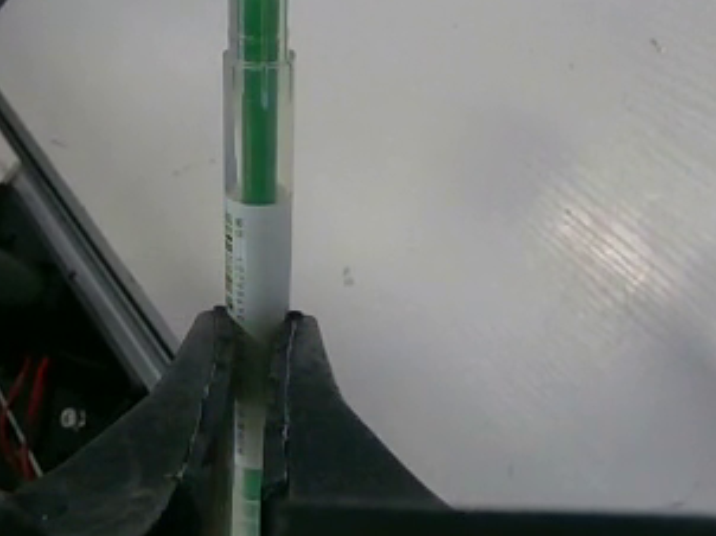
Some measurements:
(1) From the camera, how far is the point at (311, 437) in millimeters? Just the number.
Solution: 95
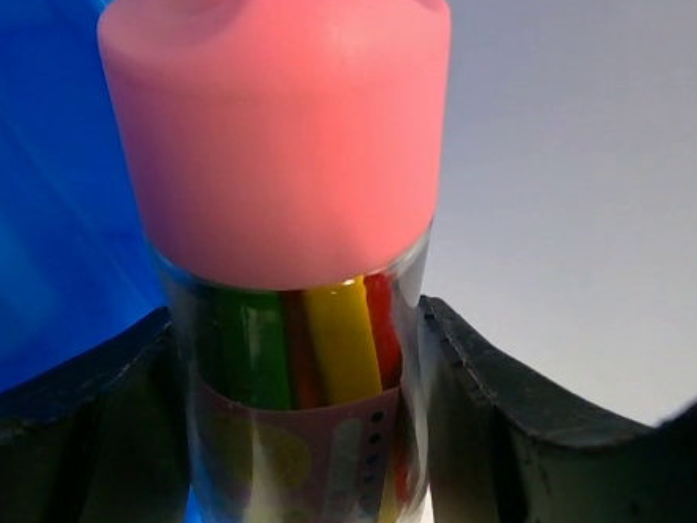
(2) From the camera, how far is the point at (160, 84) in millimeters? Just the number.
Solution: 80
